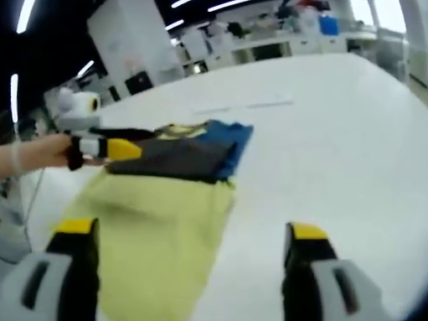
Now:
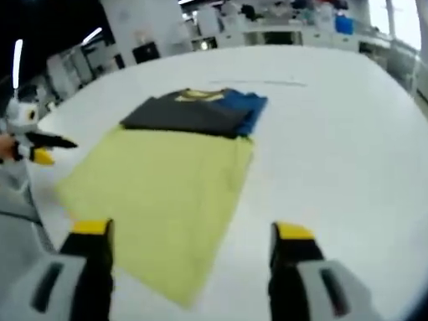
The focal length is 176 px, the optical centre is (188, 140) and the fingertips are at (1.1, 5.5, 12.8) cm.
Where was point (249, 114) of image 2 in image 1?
[232, 148]
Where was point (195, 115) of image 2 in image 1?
[176, 156]
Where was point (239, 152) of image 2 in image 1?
[219, 199]
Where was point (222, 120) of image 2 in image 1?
[203, 160]
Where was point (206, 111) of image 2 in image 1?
[187, 150]
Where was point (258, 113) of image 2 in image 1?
[242, 146]
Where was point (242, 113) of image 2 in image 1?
[224, 149]
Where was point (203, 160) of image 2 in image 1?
[180, 211]
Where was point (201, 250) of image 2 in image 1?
[182, 296]
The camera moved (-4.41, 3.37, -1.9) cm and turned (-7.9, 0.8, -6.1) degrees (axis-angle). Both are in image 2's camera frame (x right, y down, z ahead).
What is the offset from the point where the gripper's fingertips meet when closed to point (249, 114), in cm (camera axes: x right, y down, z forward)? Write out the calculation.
Same point in image 1: (232, 148)
Lens distortion: too large to triangulate
Depth ≈ 31.9 cm
Right of the camera ≈ 11.5 cm
Down from the camera ≈ -4.9 cm
From the fingertips = (right, down, depth) − fingertips = (11.5, -4.9, 31.9) − (1.1, 5.5, 12.8) = (10.4, -10.4, 19.1) cm
Would the fingertips close on that exact spot? no
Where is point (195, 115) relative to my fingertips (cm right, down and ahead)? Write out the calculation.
Same point in image 1: (176, 156)
Lens distortion: small
With the camera's turn undone = (176, 156) rotated by (7.9, -0.8, 6.1) degrees = (173, 130)
Parallax in x = 173 − 195 = -22 px
Pixels from centre = 173 − 188 = -15 px
Depth = (focal length × move right − pixels from centre × move ahead) / parallax = (176 × (-4.41) − (-15) × (-1.9)) / (-22) = (-776.16 − 28.5) / (-22) = -804.66 / (-22) = 36.6 cm
Right of the camera = (x − centre x) × depth / focal length = (195 − 188) × 36.6 / 176 = 1.5 cm
Down from the camera = (y − centre y) × depth / focal length = (115 − 140) × 36.6 / 176 = -5.2 cm
From the fingertips = (right, down, depth) − fingertips = (1.5, -5.2, 36.6) − (1.1, 5.5, 12.8) = (0.4, -10.7, 23.8) cm
Would the fingertips close on that exact spot? no
